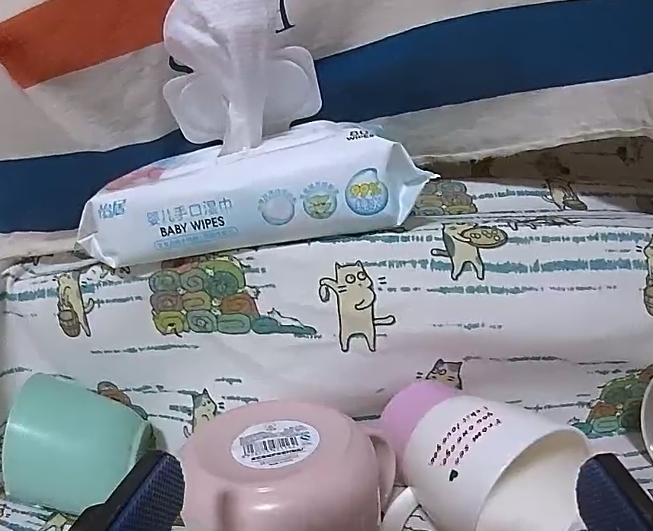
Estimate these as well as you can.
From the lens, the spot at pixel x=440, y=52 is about 12 in away.
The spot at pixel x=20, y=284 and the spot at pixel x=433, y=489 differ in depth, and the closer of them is the spot at pixel x=433, y=489.
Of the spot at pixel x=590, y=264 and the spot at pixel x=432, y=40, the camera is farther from the spot at pixel x=432, y=40.
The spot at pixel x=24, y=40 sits 11 in from the camera.
